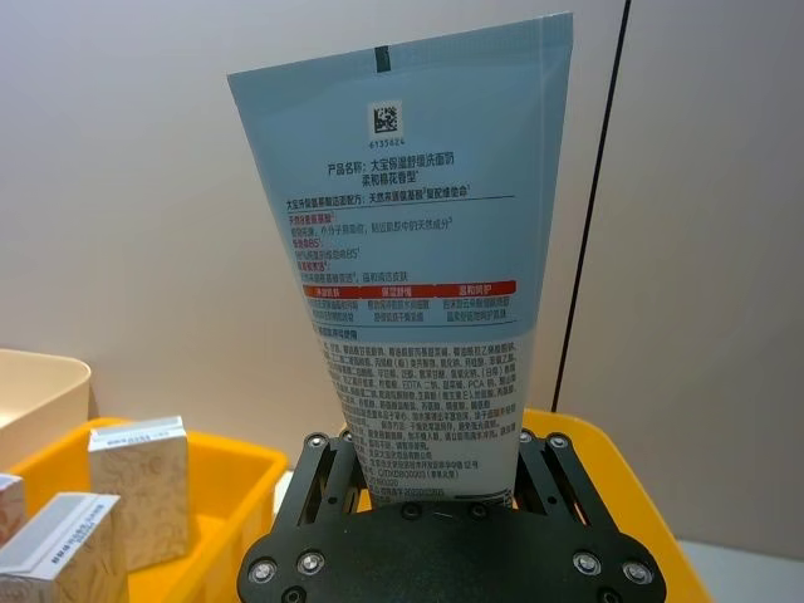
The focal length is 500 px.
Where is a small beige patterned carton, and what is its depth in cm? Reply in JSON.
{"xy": [138, 459], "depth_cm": 33.7}
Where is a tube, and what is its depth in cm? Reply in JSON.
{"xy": [406, 157], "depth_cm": 8.2}
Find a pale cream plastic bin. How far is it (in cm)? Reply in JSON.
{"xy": [43, 388], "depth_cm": 51.2}
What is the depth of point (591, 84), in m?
0.383
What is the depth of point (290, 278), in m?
0.455
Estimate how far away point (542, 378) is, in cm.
44.4
